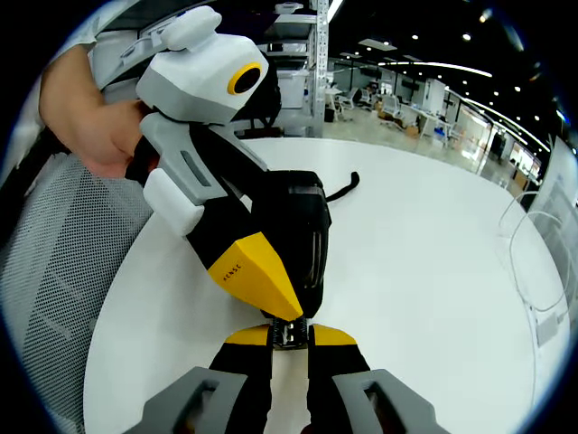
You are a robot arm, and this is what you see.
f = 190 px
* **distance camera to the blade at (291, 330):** 117 mm
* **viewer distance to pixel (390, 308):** 143 mm
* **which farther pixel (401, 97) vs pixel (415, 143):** Pixel (401, 97)
